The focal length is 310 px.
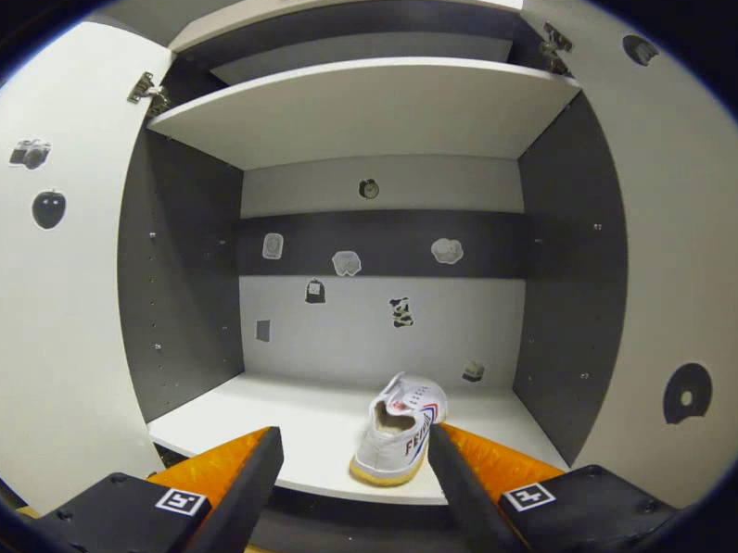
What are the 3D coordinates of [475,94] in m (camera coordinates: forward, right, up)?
(0.243, 0.116, 0.223)

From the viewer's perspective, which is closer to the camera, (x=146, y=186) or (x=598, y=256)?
(x=598, y=256)

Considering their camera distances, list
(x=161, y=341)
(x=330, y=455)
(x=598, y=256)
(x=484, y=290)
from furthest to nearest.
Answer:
(x=484, y=290) > (x=161, y=341) > (x=330, y=455) > (x=598, y=256)

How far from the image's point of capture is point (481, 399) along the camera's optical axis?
0.391 m

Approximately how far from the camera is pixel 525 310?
1.327ft

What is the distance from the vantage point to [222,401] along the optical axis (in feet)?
1.168

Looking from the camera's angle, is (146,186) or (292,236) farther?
(292,236)

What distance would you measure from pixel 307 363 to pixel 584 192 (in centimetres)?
48.4

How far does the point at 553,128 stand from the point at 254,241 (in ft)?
1.613

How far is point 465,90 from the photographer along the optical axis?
238mm

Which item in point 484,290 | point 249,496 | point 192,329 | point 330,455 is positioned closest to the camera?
point 249,496

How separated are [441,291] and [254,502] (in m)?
0.396

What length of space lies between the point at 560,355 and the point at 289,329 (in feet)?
1.328

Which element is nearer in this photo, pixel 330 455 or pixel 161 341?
pixel 330 455

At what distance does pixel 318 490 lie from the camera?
205 mm

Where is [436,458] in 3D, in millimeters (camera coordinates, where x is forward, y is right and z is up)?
(114, 34, -98)

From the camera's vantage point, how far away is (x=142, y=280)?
27.5cm

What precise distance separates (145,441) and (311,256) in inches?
15.74

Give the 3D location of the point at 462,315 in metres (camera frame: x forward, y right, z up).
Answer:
(0.428, 0.142, -0.065)

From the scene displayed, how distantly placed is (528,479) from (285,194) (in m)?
0.505

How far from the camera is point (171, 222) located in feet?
1.062

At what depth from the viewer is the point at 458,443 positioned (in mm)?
107

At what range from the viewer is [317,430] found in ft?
1.019
